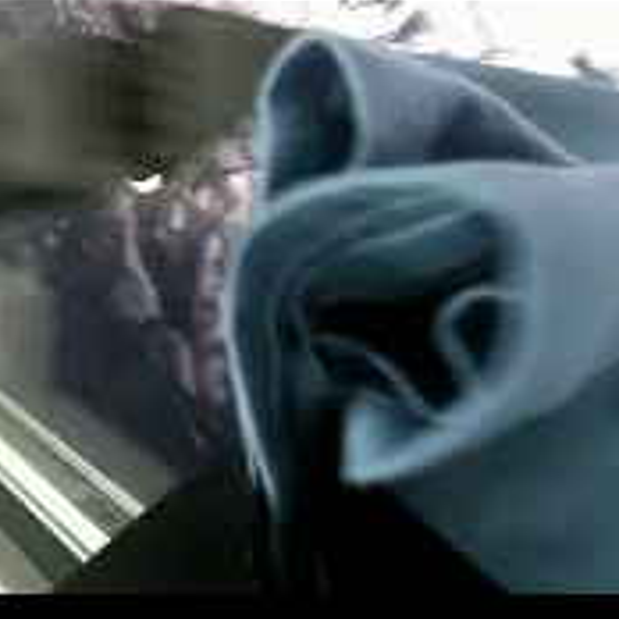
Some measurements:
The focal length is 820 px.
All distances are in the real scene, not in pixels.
range the spot at (442,26) to the spot at (563,69):
6.5 centimetres
lens-to-spot at (563,69) distance:
34.8 centimetres
the spot at (183,549) observed depth:
12.7 centimetres
the spot at (186,499) range from camera:
14.4 centimetres
deeper object, the spot at (94,538) vs the spot at (133,553):
The spot at (94,538)
